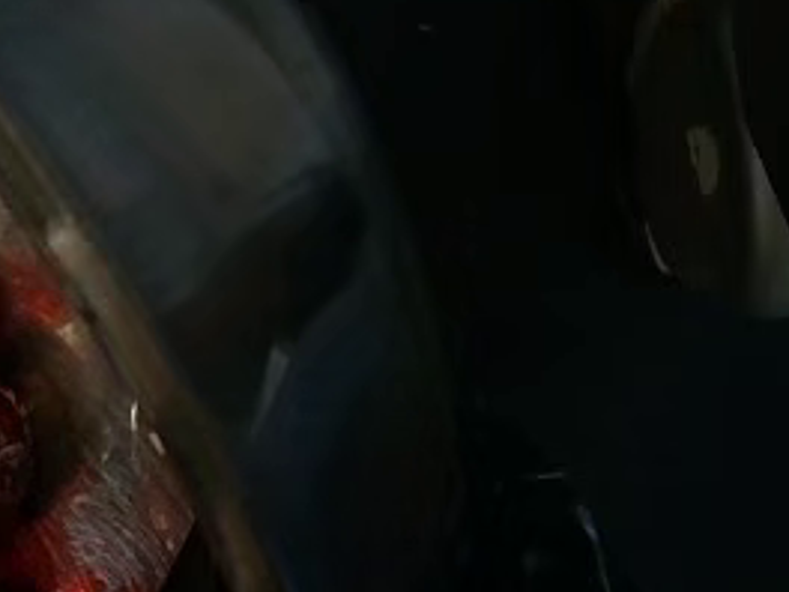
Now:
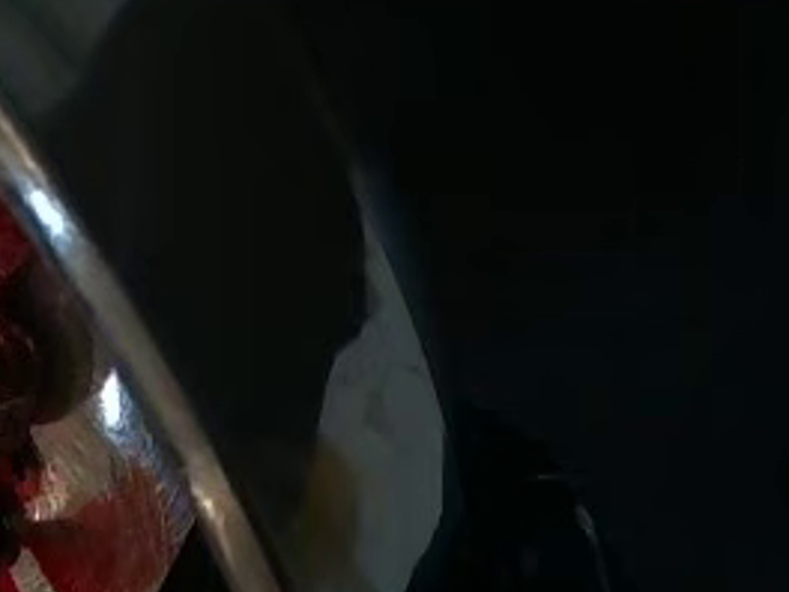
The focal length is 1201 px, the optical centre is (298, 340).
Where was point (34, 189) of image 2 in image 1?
moved
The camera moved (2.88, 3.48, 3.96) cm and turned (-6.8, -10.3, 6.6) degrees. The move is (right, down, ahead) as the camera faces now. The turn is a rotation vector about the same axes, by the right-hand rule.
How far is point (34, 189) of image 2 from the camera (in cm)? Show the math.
Same point in image 1: it moved, so can't triangulate
Depth ≈ 6.1 cm
